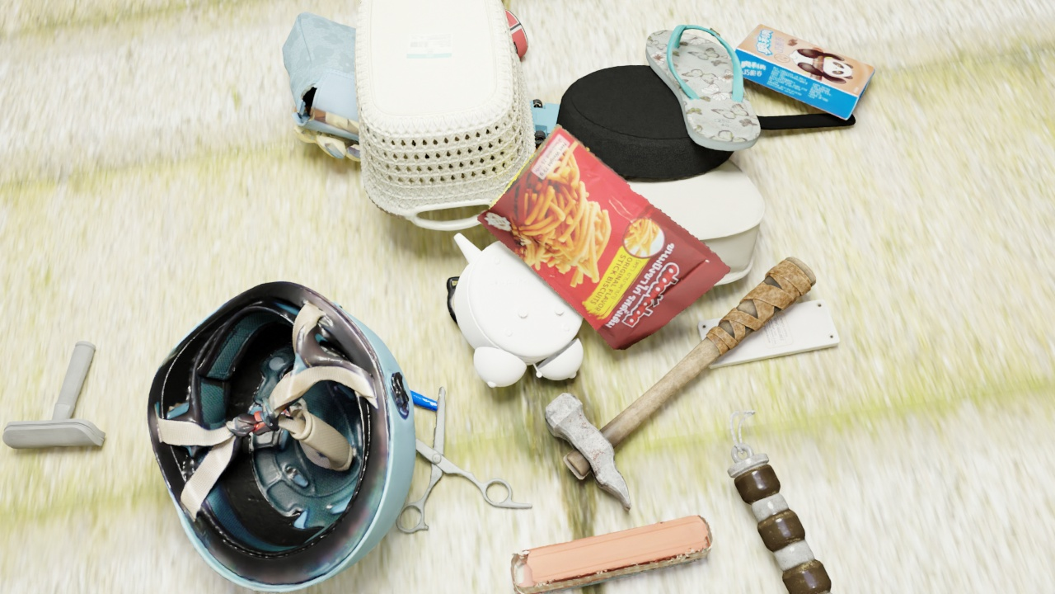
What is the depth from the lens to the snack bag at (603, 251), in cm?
71.3
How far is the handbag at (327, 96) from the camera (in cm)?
89.5
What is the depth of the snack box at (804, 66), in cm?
89.9
